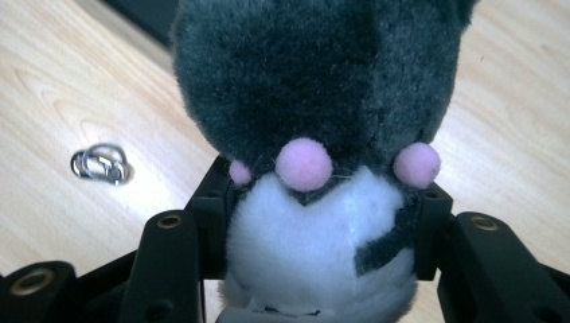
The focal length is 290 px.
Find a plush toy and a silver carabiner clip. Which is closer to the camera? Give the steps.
Plush toy: at (317, 77), depth ≈ 5.9 cm
Silver carabiner clip: at (100, 164), depth ≈ 24.6 cm
Compare the depths: 5.9 < 24.6
Closer: plush toy
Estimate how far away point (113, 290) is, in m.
0.06
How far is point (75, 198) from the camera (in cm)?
24.5
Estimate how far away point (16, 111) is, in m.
0.25
